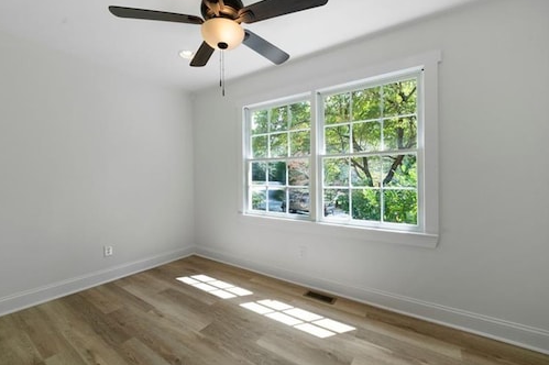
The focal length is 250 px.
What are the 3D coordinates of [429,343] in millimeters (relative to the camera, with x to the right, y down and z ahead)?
(1110, 1167, 1898)

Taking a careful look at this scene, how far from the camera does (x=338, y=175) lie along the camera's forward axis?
268 centimetres

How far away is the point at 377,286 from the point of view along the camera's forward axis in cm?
239

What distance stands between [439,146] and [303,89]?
143 centimetres

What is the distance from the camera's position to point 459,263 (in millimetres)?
2075

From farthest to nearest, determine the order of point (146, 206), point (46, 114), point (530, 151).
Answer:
point (146, 206) → point (46, 114) → point (530, 151)

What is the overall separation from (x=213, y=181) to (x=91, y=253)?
1.68 m

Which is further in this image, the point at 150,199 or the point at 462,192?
the point at 150,199

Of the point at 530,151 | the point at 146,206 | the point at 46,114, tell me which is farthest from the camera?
the point at 146,206

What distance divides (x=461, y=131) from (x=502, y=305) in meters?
1.32

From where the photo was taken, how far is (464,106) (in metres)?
2.03

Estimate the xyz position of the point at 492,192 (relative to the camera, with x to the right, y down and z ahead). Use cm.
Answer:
(161, 7, 196)

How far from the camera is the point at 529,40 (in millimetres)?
1830

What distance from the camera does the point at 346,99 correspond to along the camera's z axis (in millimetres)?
2623

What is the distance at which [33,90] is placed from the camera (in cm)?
220

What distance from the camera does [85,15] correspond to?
6.11 ft

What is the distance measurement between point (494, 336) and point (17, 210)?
4097 mm

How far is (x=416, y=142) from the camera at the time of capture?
7.49 ft

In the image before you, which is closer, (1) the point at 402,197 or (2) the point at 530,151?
(2) the point at 530,151

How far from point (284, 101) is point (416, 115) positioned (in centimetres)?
141

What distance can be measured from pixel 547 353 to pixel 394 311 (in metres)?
0.91

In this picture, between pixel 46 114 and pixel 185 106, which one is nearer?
pixel 46 114

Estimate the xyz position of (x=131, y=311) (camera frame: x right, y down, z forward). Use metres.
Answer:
(-1.31, 1.17, 2.17)
